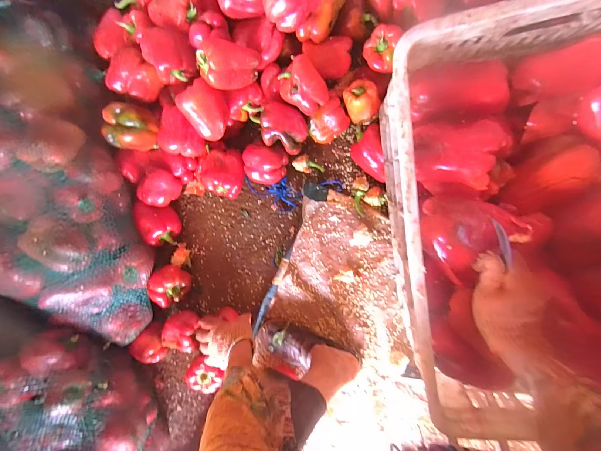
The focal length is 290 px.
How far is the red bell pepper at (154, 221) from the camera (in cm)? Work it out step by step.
Edge pixels: (134, 223), (181, 223)
Real size ≈ 11.6 cm
Size in the image = 181 - 134 = 47 px
Distance = focal length * real size / size in the image = 290 * 11.6 / 47 = 71.6 cm
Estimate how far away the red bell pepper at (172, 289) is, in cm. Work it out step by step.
Edge pixels: (146, 286), (191, 286)
Real size ≈ 10.8 cm
Size in the image = 191 - 146 = 45 px
Distance = focal length * real size / size in the image = 290 * 10.8 / 45 = 69.6 cm
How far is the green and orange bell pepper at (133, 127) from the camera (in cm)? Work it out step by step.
Edge pixels: (101, 127), (159, 127)
Real size ≈ 12.8 cm
Size in the image = 159 - 101 = 58 px
Distance = focal length * real size / size in the image = 290 * 12.8 / 58 = 64.0 cm
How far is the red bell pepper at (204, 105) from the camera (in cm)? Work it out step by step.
Edge pixels: (185, 88), (223, 136)
Real size ≈ 12.8 cm
Size in the image = sqrt((223 - 185)^2 + (136 - 88)^2) = 61 px
Distance = focal length * real size / size in the image = 290 * 12.8 / 61 = 60.9 cm
